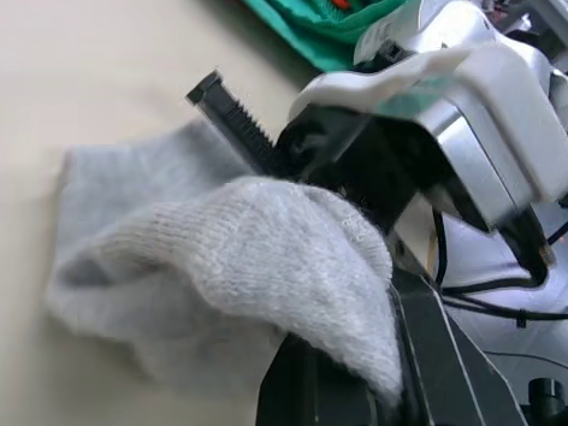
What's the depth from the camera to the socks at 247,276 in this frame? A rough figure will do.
The socks at 247,276 appear at a camera distance of 6 cm.
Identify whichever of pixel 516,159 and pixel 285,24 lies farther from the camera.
Of pixel 516,159 and pixel 285,24, the more distant from the viewpoint is pixel 285,24.
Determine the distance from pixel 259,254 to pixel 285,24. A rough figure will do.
distance from pixel 259,254 to pixel 285,24 is roughly 25 cm
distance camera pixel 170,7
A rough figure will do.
Measured from the camera, pixel 170,7 is 26 cm away.
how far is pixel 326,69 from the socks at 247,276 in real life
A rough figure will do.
The direct distance between the socks at 247,276 and pixel 326,69 works out to 25 cm.
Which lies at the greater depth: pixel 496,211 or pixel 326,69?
Ranking pixel 496,211 and pixel 326,69 by depth, the farther comes out as pixel 326,69.
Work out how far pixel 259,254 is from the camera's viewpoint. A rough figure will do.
Pixel 259,254 appears at a camera distance of 7 cm.
